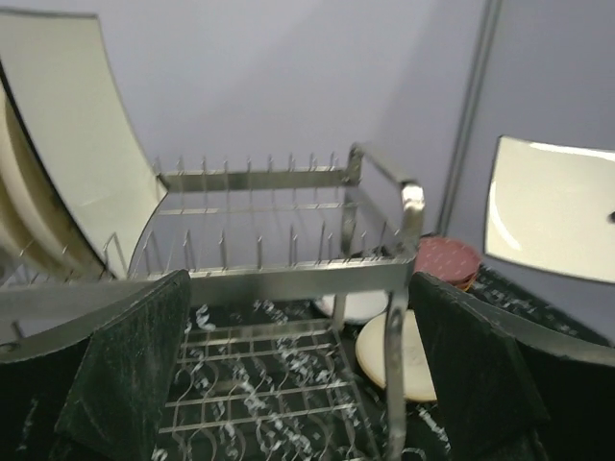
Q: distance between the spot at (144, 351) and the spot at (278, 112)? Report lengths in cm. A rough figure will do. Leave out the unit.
69

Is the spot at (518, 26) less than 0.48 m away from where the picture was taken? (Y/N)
N

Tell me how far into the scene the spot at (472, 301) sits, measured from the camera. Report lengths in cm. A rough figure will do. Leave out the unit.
11

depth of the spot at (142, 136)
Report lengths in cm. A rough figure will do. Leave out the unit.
64

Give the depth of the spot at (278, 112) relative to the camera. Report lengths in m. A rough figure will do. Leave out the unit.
0.74

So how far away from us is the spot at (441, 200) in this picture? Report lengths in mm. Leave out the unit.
1113

